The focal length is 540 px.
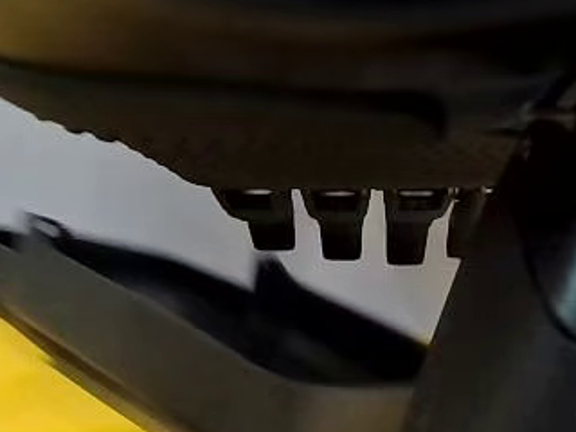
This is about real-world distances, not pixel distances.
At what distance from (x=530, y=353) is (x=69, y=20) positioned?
5.7 centimetres

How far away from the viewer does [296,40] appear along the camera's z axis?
57 mm

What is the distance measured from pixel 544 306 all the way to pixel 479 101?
24 millimetres

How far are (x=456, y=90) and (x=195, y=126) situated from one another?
1.32 inches

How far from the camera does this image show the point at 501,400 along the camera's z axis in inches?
2.18

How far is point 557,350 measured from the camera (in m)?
0.05

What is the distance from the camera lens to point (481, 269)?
0.06 metres

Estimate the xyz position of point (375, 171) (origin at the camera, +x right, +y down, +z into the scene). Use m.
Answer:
(0.013, -0.006, 0.080)

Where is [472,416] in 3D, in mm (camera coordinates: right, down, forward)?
(21, 23, 58)

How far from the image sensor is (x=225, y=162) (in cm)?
8.6

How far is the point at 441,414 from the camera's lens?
0.06 m

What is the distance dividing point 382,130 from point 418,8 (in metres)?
0.02

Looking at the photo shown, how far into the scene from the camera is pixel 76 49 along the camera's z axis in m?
0.06

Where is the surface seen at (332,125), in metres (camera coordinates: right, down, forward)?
(0.006, -0.011, 0.069)

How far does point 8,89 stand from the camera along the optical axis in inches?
2.89

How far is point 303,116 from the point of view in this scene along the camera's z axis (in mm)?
68

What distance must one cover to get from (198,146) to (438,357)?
0.144 ft
